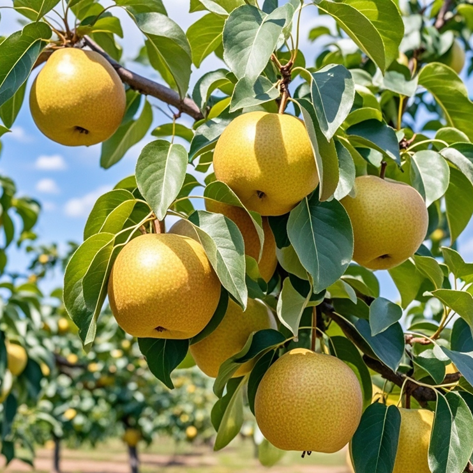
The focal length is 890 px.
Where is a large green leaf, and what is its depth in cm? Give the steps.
Pixel: (320, 152)
Opposite edges: (305, 98), (332, 195)
Size in the image = sqrt((332 - 305)**2 + (195 - 98)**2) = 101 px
True size ~ 7.7 cm
Depth = focal length * true size / size in the image = 890 * 7.7 / 101 = 67.9 cm
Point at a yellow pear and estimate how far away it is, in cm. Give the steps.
Pixel: (163, 287)
Opposite edges: (110, 278), (218, 296)
Size in the image = sqrt((218 - 110)**2 + (296 - 278)**2) = 109 px
True size ~ 8.3 cm
Depth = focal length * true size / size in the image = 890 * 8.3 / 109 = 67.8 cm
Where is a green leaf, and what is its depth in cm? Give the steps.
Pixel: (78, 285)
Opposite edges: (80, 337), (90, 237)
Size in the image = sqrt((90 - 80)**2 + (337 - 237)**2) = 100 px
True size ~ 8.0 cm
Depth = focal length * true size / size in the image = 890 * 8.0 / 100 = 71.2 cm
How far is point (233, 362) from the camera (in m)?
0.736
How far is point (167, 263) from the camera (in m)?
0.662
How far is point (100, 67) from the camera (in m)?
0.791
